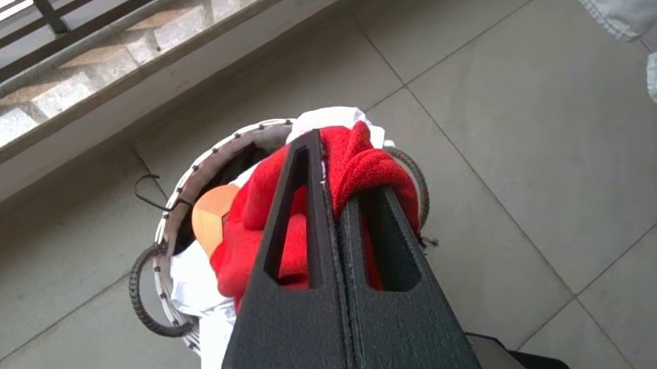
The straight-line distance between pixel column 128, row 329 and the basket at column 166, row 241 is 402 millimetres.
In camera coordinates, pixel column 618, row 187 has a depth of 1199 millimetres.
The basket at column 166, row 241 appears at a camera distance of 700 millimetres.
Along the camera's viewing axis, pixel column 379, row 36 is 1202 millimetres out.
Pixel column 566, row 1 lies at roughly 1296 millimetres from the camera.
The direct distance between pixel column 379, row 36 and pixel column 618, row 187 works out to 670 millimetres.
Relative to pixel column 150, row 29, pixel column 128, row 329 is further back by 161 millimetres.
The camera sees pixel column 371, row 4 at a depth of 1221 millimetres.
